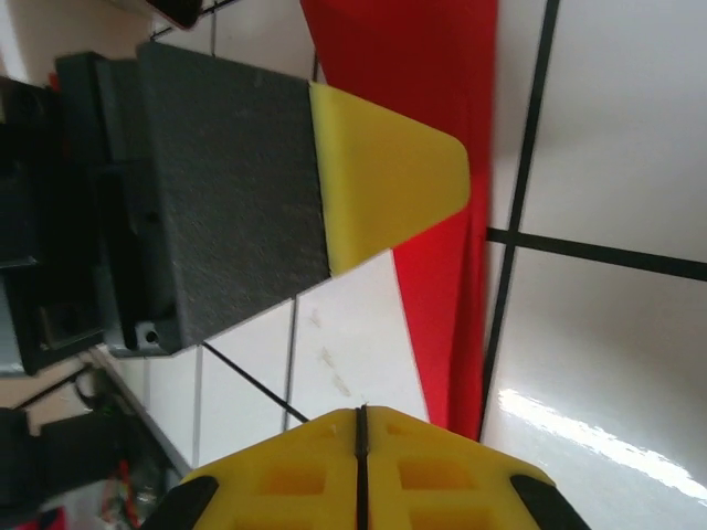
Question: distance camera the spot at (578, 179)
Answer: around 111 mm

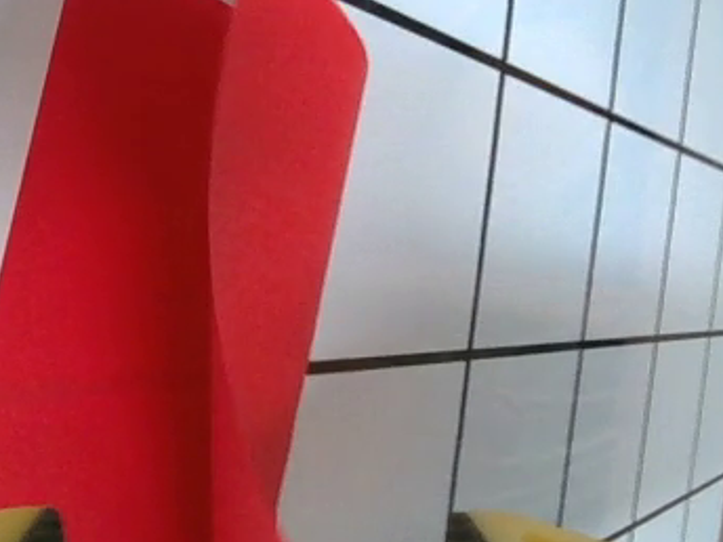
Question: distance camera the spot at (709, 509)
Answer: around 592 mm

